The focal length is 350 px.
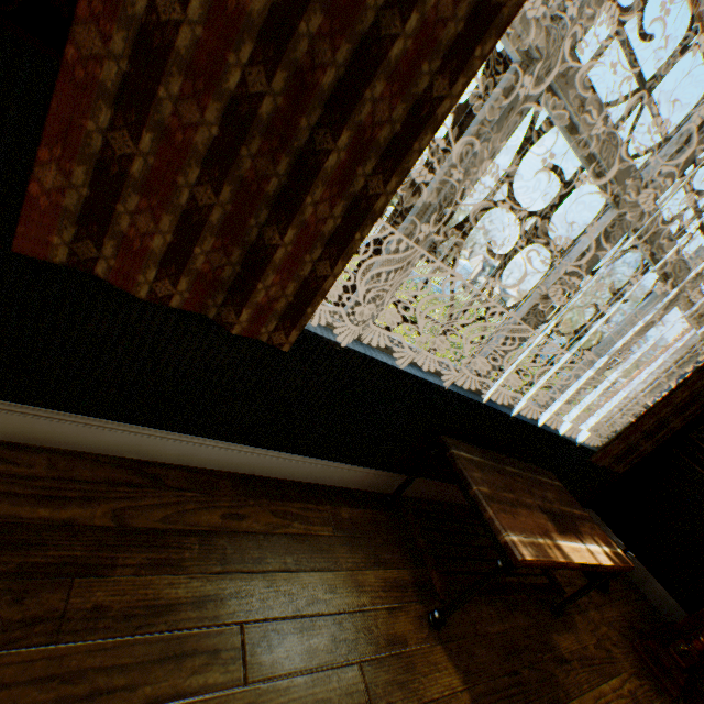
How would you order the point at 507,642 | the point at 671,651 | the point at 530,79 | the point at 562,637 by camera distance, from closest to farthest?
the point at 530,79 → the point at 507,642 → the point at 562,637 → the point at 671,651

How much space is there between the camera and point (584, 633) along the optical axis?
2156 millimetres

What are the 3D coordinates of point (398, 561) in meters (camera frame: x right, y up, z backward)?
(0.23, -1.03, -1.73)

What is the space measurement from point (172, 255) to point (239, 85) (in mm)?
413

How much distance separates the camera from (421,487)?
221cm

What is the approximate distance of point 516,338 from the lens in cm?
183

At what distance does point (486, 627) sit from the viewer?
173 cm

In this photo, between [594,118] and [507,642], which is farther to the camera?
[507,642]

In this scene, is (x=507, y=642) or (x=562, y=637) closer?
(x=507, y=642)

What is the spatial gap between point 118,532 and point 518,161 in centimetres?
211

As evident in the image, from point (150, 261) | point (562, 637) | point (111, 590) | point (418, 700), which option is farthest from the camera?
point (562, 637)

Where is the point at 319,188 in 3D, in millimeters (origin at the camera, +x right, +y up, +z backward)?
(-83, 419, -903)

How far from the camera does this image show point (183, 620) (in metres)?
1.05

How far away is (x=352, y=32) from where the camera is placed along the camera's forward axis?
769 mm

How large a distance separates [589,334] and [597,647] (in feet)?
220

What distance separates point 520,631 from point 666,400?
180 centimetres

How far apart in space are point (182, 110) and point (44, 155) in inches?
11.3

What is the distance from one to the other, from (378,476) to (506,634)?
97 centimetres

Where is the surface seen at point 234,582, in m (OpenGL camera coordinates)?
(-0.40, -0.80, -1.21)

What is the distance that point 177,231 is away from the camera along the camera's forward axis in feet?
2.82

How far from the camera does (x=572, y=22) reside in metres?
1.06

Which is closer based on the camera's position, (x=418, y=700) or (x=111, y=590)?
(x=111, y=590)

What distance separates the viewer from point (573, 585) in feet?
8.29
